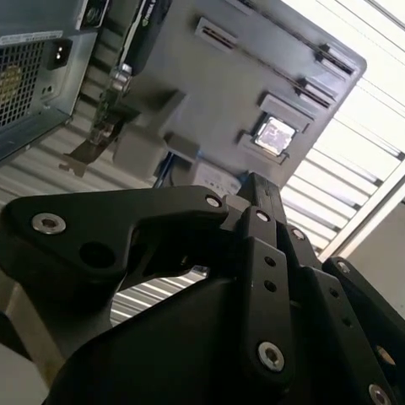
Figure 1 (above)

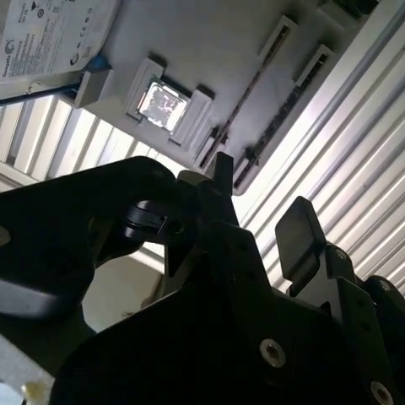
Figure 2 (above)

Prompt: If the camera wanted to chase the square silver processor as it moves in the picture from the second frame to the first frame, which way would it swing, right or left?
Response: Right.

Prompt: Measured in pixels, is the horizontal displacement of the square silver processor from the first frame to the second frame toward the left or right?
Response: Left.

